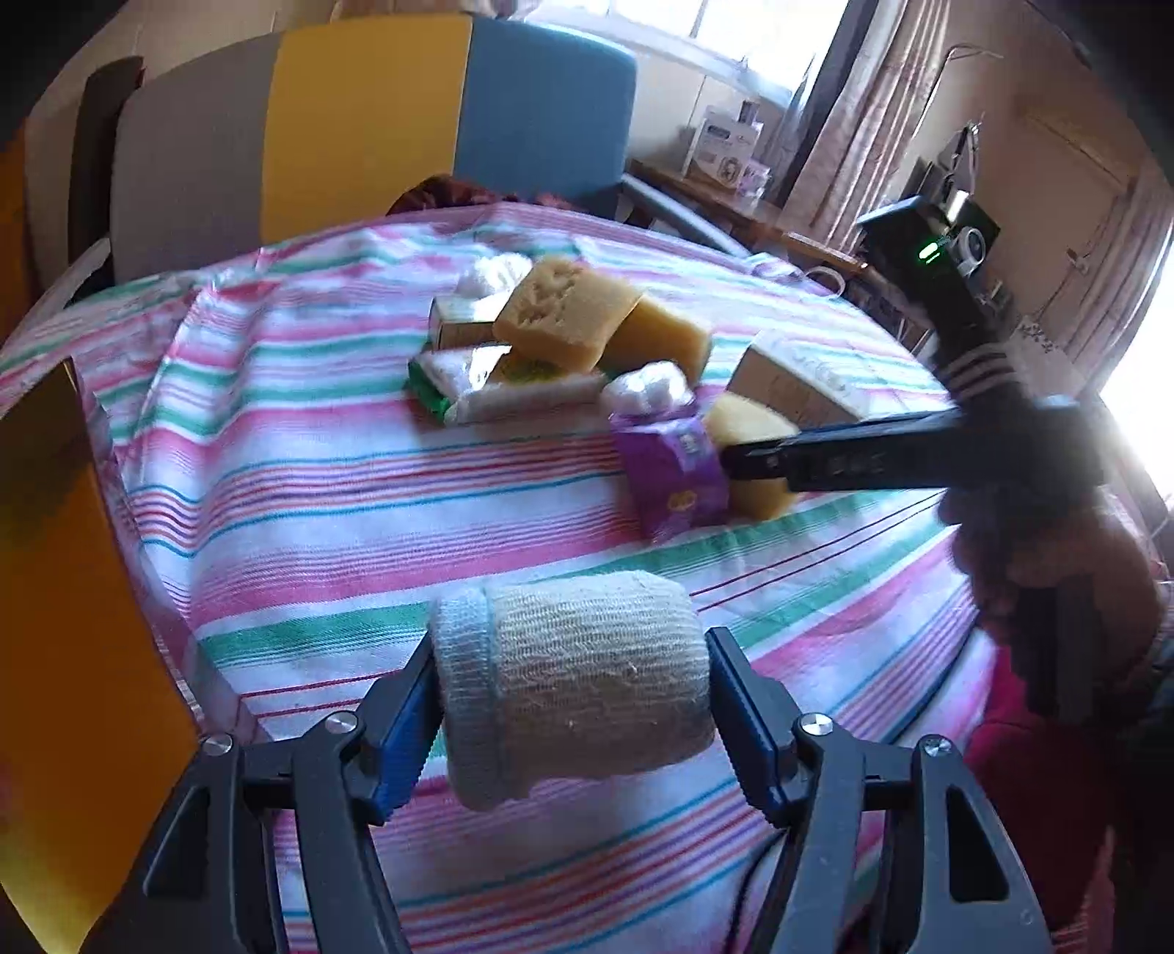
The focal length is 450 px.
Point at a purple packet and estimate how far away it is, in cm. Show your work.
Location: (674, 472)
Opposite edges: (656, 418), (692, 527)
Size in the image = sqrt((692 - 656)^2 + (527 - 418)^2) = 115 px
True size: about 5.3 cm
Distance = focal length * true size / size in the image = 450 * 5.3 / 115 = 20.7 cm
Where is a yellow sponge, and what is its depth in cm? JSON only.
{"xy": [564, 310], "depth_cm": 21.7}
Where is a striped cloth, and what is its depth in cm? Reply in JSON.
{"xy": [303, 508], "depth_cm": 16.5}
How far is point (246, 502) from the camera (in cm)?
15.7
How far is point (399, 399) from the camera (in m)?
0.221
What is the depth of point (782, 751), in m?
0.065
